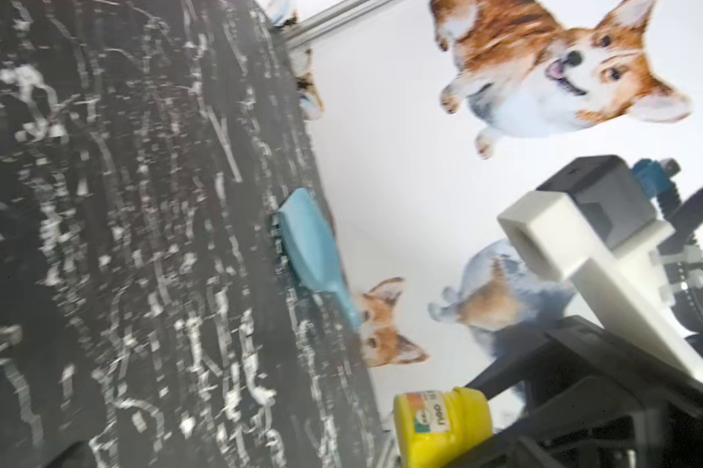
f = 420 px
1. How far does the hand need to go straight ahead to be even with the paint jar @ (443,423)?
2.5 in
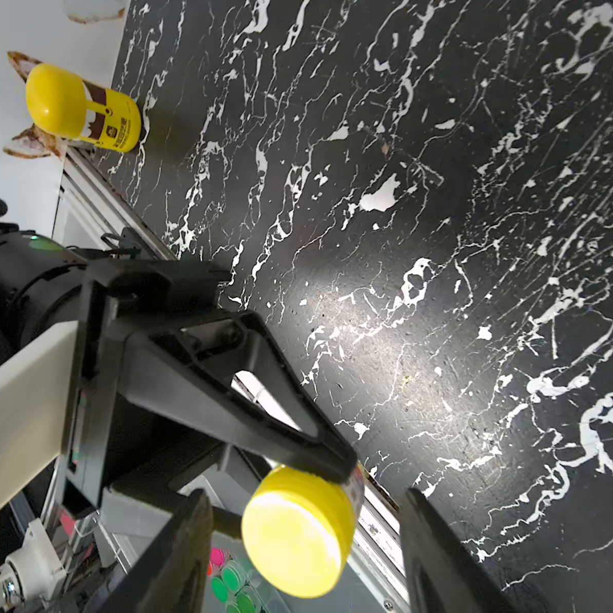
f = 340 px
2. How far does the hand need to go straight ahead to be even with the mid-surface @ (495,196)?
8.8 in
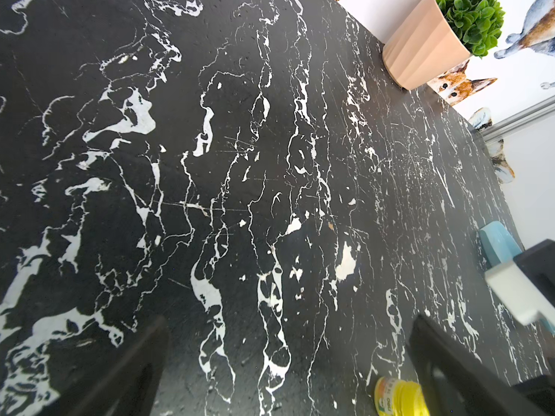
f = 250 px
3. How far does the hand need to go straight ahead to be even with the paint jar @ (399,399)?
2.1 in
